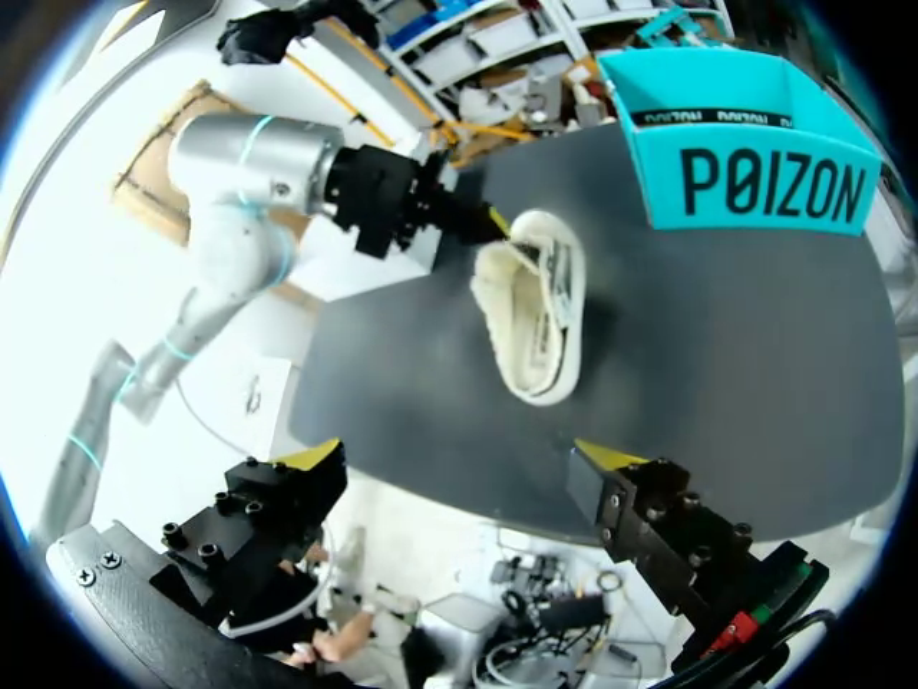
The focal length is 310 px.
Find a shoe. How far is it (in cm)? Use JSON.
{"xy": [534, 325], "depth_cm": 34.2}
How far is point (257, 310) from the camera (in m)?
1.301
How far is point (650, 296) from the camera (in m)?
0.301
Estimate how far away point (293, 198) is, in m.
0.222
